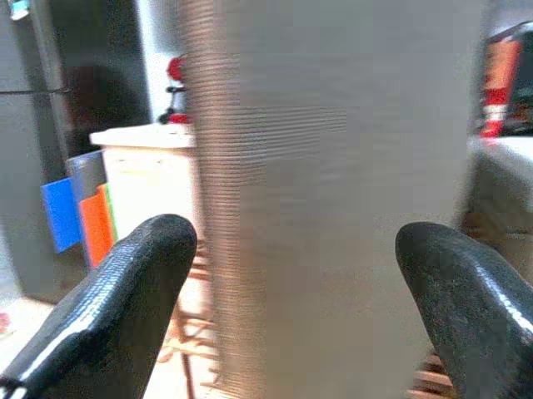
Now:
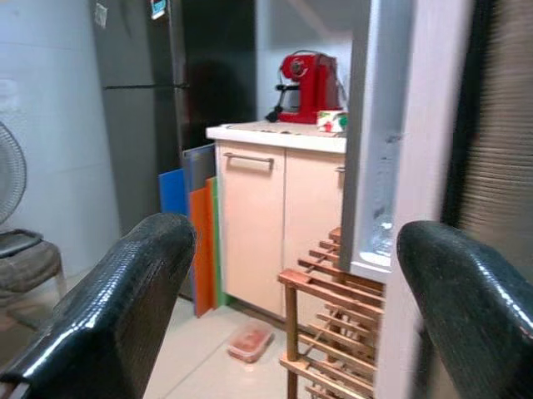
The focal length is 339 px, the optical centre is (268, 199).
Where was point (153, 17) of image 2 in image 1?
[14, 17]
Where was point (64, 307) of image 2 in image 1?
on the gripper
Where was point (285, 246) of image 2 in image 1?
hidden
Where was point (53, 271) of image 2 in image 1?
out of view
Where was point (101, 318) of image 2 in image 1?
on the gripper
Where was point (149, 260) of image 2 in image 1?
on the gripper
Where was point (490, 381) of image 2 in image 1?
on the gripper
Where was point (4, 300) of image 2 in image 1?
out of view
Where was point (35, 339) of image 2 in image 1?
on the gripper
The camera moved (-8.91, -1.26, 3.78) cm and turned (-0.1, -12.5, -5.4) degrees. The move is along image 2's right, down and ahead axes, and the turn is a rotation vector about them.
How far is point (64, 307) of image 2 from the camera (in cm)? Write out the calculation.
Same point in image 1: it moves with the camera, so can't triangulate
Depth by eye: about 5.9 cm
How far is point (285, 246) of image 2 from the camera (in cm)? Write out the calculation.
Same point in image 1: hidden, so can't triangulate
Depth by eye: about 112.9 cm
